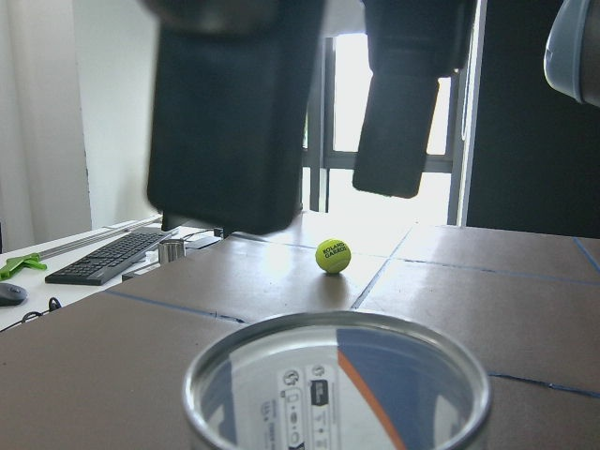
> Need the farther of the spot at x=165, y=120 and the spot at x=12, y=341 from the camera.
the spot at x=12, y=341
> Need the farther of the spot at x=98, y=386 and the spot at x=446, y=229 from the camera.
the spot at x=446, y=229
> Need the farther of the spot at x=169, y=415 and the spot at x=46, y=297 from the camera.
the spot at x=46, y=297
> How far back from the lens is the spot at x=185, y=121?
10.4 cm
> The spot at x=185, y=121 from the spot at x=46, y=297, distance?
100.8 cm
